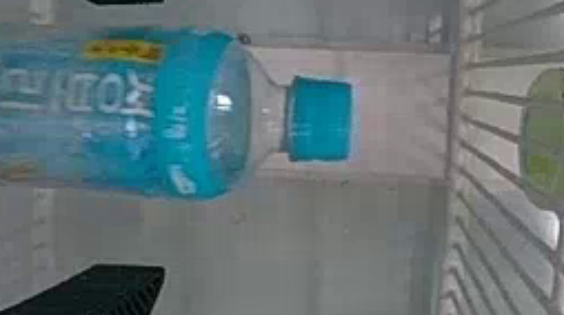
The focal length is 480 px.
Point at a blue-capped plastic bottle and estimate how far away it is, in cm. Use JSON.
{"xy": [136, 109], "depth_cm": 15.1}
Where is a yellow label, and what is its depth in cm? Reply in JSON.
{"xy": [103, 49], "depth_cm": 16.0}
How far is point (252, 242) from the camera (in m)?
0.35
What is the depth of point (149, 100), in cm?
15.1
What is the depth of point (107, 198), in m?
0.35
